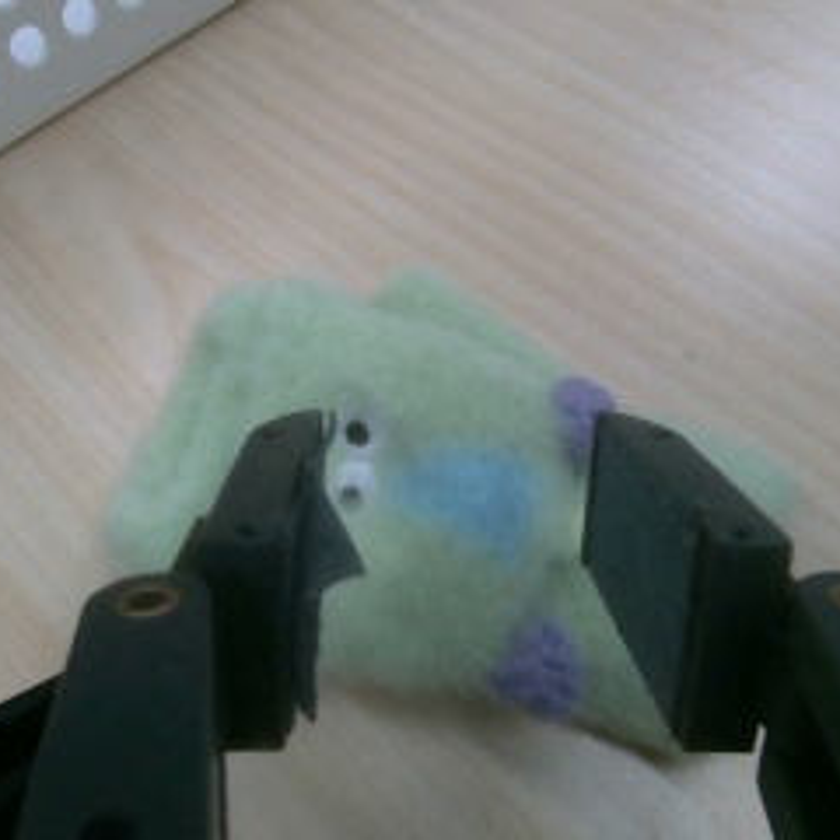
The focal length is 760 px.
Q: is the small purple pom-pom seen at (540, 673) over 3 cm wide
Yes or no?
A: no
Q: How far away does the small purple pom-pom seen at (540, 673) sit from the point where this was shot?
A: 120 mm
